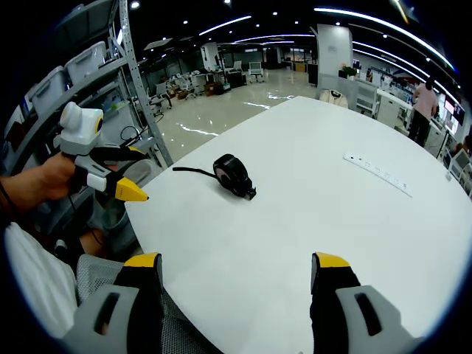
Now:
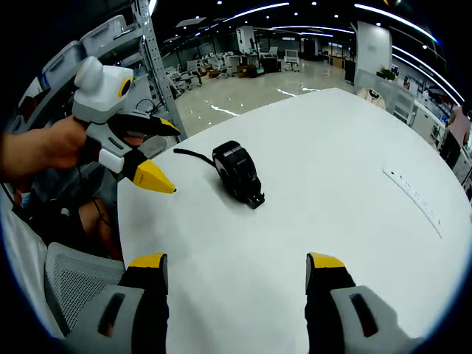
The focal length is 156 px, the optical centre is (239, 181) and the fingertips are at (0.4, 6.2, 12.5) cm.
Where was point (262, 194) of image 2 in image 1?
[254, 188]
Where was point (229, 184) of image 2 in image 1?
[230, 185]
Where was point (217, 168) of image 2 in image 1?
[216, 176]
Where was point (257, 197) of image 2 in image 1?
[250, 191]
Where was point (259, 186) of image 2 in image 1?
[251, 183]
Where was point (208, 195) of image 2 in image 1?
[213, 197]
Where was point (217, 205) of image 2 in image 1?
[221, 203]
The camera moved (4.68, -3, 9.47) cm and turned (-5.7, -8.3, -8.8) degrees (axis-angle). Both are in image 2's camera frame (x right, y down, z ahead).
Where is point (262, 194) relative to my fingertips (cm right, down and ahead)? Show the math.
Same point in image 1: (254, 188)
Lens distortion: small
Corrected for the turn = (254, 188) rotated by (5.7, 8.3, 8.8) degrees = (277, 177)
Parallax in y = 177 − 194 = -17 px
Pixels from centre = 177 − 181 = -4 px
Depth = (focal length × move down − pixels from centre × move ahead) / parallax = (156 × (-3) − (-4) × 9.47) / (-17) = (-468 − (-37.88)) / (-17) = -430.12 / (-17) = 25.3 cm
Right of the camera ≈ 3.9 cm
Down from the camera ≈ 2.1 cm
From the fingertips = (right, down, depth) − fingertips = (3.9, 2.1, 25.3) − (0.4, 6.2, 12.5) = (3.5, -4.1, 12.8) cm
Between the fingers? no
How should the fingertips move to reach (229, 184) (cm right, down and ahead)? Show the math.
Same point in image 1: (230, 185)
Lens distortion: small
Corrected for the turn = (230, 185) rotated by (5.7, 8.3, 8.8) degrees = (253, 170)
Parallax in x = 253 − 229 = 24 px
Pixels from centre = 253 − 239 = 14 px
Depth = (focal length × move right − pixels from centre × move ahead) / parallax = (156 × 4.68 − 14 × 9.47) / 24 = (730.08 − 132.58) / 24 = 597.5 / 24 = 24.9 cm
Right of the camera = (x − centre x) × depth / focal length = (229 − 239) × 24.9 / 156 = -1.6 cm
Down from the camera = (y − centre y) × depth / focal length = (184 − 181) × 24.9 / 156 = 0.5 cm
From the fingertips = (right, down, depth) − fingertips = (-1.6, 0.5, 24.9) − (0.4, 6.2, 12.5) = (-2.0, -5.7, 12.4) cm
Between the fingers? no
